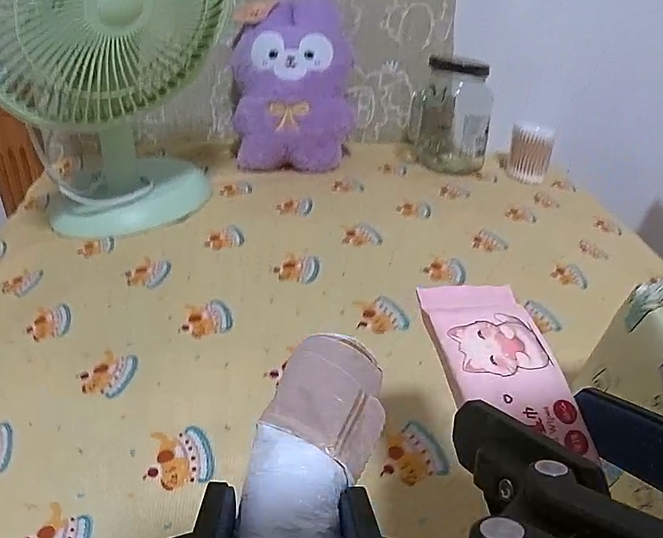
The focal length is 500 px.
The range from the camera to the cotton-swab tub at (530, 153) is 59.4 centimeters.
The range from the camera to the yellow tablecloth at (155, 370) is 28.3 centimeters.
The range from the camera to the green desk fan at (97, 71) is 32.4 centimeters.
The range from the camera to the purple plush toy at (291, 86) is 53.1 centimeters.
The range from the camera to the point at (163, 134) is 63.5 centimeters.
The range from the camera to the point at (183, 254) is 40.4 centimeters.
